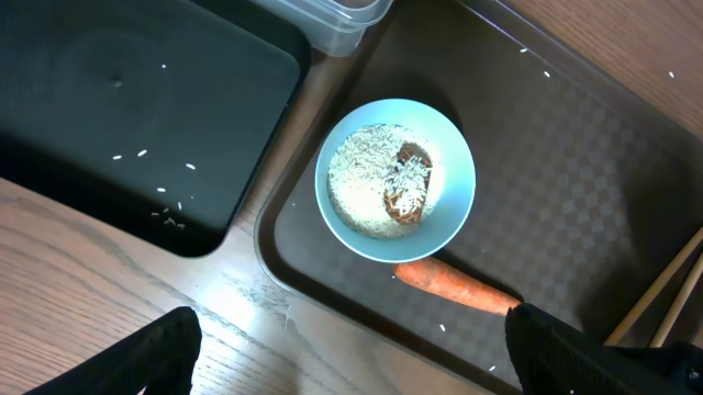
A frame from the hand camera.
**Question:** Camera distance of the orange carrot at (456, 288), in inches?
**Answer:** I'd say 11.6 in.

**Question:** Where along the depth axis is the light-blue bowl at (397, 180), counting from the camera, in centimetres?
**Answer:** Its depth is about 28.2 cm.

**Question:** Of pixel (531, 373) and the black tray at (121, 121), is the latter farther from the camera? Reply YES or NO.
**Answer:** YES

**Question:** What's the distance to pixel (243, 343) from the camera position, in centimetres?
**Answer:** That's 30.2 cm.

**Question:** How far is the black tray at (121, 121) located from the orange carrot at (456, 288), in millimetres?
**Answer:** roughly 302 mm

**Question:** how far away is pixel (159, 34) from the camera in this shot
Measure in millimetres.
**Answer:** 281 mm or so.

